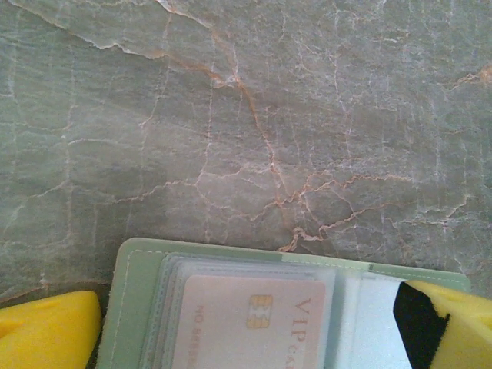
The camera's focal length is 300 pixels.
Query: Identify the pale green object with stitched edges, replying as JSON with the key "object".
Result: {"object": "card holder"}
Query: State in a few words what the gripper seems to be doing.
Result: Reaching for a card holder
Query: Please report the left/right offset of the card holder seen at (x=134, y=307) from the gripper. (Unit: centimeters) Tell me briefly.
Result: Roughly 3.7 cm to the left.
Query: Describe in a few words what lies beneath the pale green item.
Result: A veined, stone-like surface
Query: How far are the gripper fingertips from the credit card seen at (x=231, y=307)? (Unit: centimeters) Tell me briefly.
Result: approx 1.0 cm
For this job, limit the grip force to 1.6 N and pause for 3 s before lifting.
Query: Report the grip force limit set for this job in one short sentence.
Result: The grip force limit is 1.6 N.
